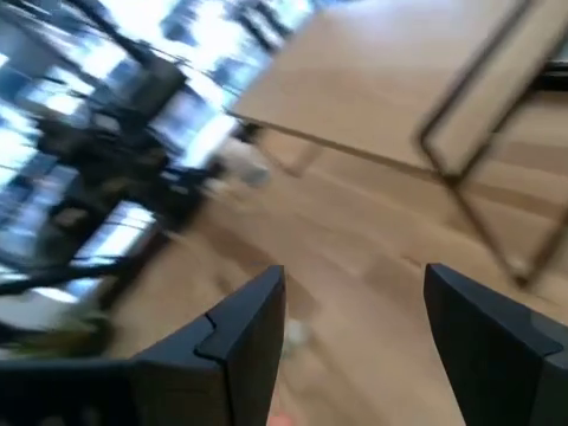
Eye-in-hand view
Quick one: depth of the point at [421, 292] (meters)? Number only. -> 0.34
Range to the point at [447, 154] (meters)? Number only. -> 0.21
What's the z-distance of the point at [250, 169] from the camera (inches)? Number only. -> 28
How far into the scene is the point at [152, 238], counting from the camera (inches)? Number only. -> 31
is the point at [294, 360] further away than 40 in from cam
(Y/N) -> N
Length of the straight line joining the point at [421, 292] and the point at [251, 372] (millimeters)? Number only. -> 302
